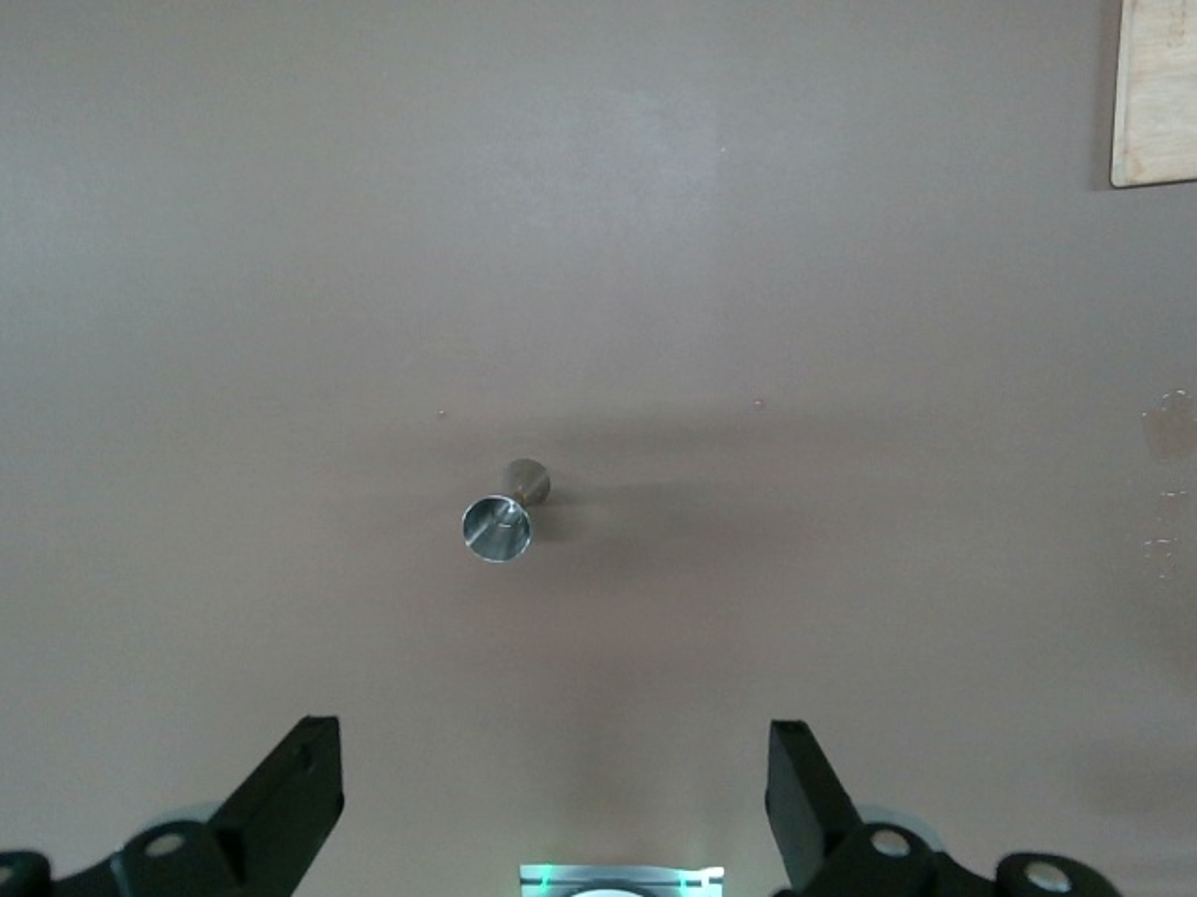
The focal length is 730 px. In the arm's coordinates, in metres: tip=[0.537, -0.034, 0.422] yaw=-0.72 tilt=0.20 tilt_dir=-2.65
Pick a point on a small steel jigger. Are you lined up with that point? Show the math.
Small steel jigger: at (502, 520)
Where the gripper would land: (630, 385)
Offset right in the picture ≈ -0.084 m
Offset up in the picture ≈ -0.072 m
Picture right, in the arm's axes = (cos(yaw), sin(yaw)) = (cos(-0.72), sin(-0.72)) = (0.752, -0.659)
Picture up, in the arm's axes = (-sin(yaw), cos(yaw)) = (0.659, 0.752)
Move = offset right × picture right + offset up × picture up = -0.084 × (0.752, -0.659) + (-0.072) × (0.659, 0.752) = (-0.111, 0.001) m
Target = tip + move = (0.537, -0.034) + (-0.111, 0.001) = (0.426, -0.033) m
Length of the move = √((-0.111)² + 0.001²) = 0.111 m
Lined up (within 0.02 m)? 0.111 ≥ 0.02, so no
